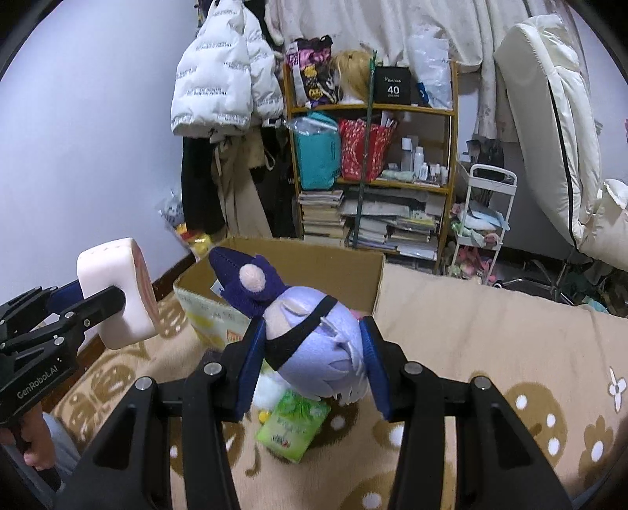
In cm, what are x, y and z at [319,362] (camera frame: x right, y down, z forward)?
(0.3, 4.3, 9.7)

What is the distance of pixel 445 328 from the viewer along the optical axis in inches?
12.72

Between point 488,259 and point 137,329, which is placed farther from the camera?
point 488,259

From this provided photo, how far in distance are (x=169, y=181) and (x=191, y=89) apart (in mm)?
578

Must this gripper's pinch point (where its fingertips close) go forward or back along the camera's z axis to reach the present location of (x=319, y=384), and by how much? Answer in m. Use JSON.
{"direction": "back", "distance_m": 0.029}

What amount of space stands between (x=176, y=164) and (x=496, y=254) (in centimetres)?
150.4

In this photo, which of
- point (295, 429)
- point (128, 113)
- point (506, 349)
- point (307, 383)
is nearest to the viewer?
point (307, 383)

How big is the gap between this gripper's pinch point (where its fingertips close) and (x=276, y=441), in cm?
16.5

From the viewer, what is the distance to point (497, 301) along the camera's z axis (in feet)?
1.159

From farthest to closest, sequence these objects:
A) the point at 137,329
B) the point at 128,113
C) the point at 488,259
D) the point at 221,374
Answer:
1. the point at 488,259
2. the point at 128,113
3. the point at 137,329
4. the point at 221,374

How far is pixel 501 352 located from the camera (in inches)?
10.35

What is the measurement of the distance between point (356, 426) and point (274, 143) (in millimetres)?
1188

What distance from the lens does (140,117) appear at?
2.517 ft

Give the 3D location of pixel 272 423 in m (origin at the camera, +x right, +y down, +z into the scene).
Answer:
(-0.043, 0.170, 0.210)

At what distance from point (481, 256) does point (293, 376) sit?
129.6 centimetres

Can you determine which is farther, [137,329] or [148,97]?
[148,97]

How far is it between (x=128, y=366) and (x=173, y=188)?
1012 mm

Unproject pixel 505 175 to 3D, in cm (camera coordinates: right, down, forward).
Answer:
(65.9, -29.1, 59.3)

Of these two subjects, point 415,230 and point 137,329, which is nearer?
point 137,329

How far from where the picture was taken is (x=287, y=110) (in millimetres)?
864

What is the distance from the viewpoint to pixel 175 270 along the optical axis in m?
1.187

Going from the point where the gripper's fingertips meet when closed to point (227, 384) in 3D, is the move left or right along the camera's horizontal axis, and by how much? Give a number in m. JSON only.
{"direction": "left", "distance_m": 0.029}

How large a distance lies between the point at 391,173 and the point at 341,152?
22.9 cm

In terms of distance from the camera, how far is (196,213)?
97.6 cm

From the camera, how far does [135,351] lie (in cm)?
32.5

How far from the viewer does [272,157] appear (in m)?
1.087

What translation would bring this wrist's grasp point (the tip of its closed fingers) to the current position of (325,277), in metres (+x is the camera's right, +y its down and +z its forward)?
(0.018, -0.011, 0.226)
